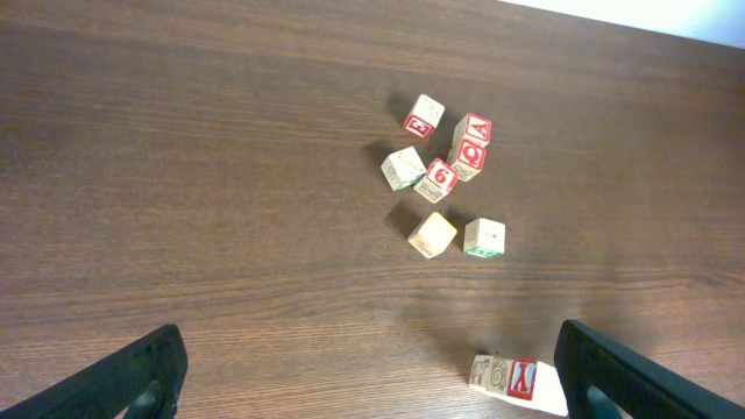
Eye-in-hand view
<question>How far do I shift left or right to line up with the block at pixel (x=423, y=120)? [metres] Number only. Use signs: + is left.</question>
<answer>-0.053</answer>
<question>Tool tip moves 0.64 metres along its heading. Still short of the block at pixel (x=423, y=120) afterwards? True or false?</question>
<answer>false</answer>
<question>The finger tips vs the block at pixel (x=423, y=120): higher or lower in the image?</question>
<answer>lower</answer>
